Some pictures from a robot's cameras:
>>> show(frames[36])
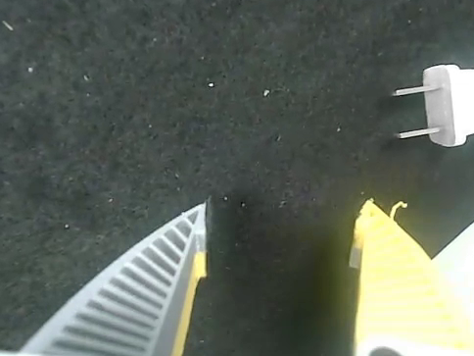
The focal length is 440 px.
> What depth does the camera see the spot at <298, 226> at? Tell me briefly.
I'd say 5.6 inches.
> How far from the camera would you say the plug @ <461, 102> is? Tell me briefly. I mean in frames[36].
5.0 inches.
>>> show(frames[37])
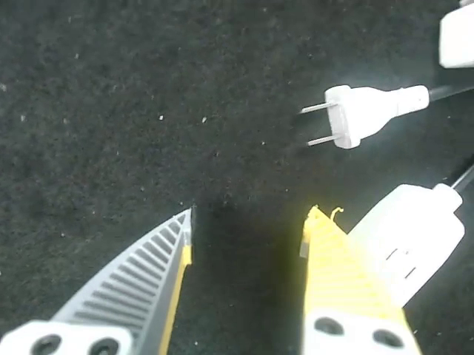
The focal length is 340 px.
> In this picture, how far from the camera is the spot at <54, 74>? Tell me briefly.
I'd estimate 4.9 inches.
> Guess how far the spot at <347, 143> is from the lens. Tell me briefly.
Estimated at 5.1 inches.
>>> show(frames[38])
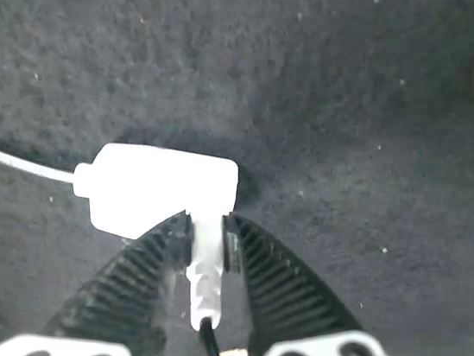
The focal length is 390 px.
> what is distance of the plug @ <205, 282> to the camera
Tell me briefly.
About 4.7 inches from the camera.
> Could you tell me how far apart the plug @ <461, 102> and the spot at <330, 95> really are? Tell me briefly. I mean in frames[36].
1.5 inches or so.
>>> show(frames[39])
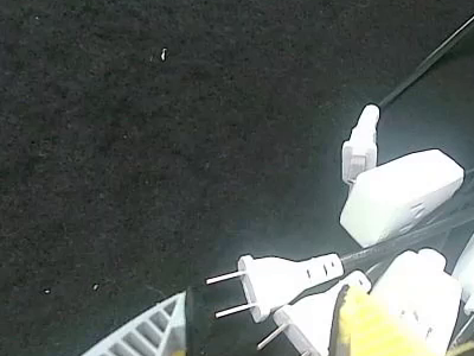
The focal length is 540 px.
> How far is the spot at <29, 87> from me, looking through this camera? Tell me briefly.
Around 9.0 inches.
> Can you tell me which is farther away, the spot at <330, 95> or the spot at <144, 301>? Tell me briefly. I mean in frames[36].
The spot at <330, 95> sits farther back.
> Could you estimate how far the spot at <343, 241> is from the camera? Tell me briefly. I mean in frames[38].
It's about 6.3 inches away.
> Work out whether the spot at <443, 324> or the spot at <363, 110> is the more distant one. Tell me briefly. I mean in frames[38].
Farther: the spot at <443, 324>
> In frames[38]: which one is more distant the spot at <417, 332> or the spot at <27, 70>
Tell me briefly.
It would be the spot at <417, 332>.
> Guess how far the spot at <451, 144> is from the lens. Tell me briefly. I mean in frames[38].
Roughly 5.2 inches from the viewpoint.
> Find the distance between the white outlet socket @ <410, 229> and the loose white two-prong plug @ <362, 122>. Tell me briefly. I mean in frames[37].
I'd say 1.8 inches.
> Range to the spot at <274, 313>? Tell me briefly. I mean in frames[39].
Somewhere near 7.9 inches.
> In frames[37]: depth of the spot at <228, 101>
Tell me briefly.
I'd say 5.3 inches.
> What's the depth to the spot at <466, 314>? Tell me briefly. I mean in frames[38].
I'd say 7.2 inches.
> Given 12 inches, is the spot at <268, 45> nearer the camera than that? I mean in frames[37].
yes
